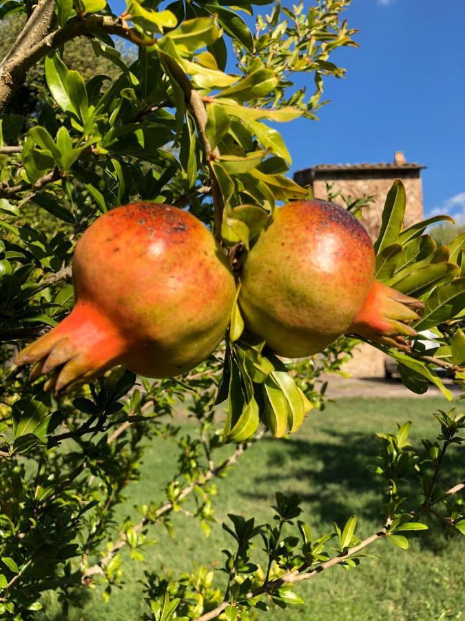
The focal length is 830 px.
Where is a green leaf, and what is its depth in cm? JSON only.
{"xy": [258, 112], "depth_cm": 44.9}
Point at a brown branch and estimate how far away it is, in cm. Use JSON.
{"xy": [202, 125], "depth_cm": 44.1}
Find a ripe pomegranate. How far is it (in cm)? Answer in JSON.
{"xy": [139, 299], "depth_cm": 41.3}
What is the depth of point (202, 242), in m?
0.432
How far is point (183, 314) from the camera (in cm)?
41.5
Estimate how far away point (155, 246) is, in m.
0.417
